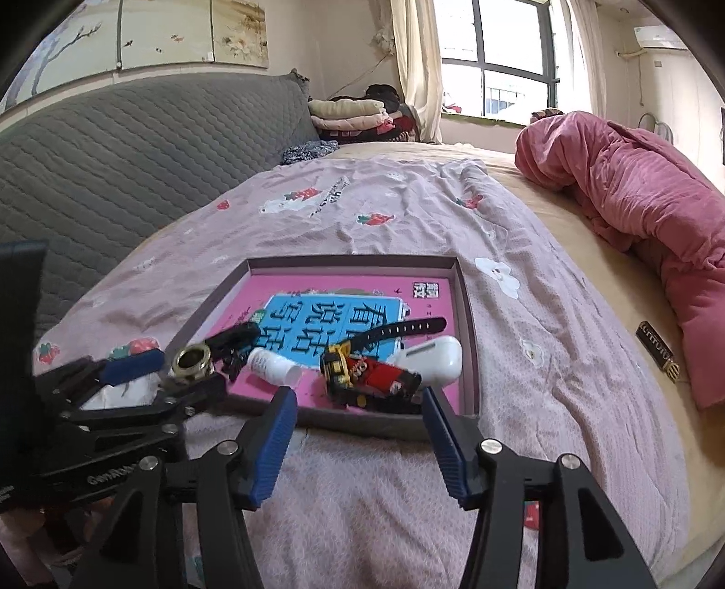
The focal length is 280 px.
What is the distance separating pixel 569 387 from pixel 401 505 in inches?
7.57

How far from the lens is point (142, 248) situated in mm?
556

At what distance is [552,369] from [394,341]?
16.7 centimetres

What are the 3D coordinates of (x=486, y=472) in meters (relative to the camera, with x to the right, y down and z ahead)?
(0.036, 0.051, 0.064)

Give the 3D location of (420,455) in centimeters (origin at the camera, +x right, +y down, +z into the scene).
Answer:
(4.3, 11.8, 18.2)

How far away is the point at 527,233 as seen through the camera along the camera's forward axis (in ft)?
1.38

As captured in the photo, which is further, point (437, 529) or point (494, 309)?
point (494, 309)

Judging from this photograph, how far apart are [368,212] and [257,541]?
56.3 cm

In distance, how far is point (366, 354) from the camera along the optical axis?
260 mm

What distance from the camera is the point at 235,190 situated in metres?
0.81

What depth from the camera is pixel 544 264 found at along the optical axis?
1.148 feet

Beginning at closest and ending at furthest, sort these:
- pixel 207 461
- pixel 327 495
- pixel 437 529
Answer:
pixel 207 461
pixel 437 529
pixel 327 495

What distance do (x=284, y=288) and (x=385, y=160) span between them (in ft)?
2.50

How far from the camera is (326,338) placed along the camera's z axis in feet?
0.92

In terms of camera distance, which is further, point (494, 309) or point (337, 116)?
point (337, 116)

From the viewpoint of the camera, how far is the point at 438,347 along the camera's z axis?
20.3cm

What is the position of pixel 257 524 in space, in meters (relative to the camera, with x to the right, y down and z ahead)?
(-0.074, 0.159, 0.138)

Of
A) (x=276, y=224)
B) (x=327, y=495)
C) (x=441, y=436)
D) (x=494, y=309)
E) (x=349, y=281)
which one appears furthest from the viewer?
(x=276, y=224)

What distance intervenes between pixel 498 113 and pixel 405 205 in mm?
3231

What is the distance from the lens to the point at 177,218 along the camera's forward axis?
2.430 ft

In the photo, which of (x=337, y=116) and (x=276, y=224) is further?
(x=337, y=116)

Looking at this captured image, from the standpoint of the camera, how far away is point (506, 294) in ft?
1.07

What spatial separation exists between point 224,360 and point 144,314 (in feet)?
0.73
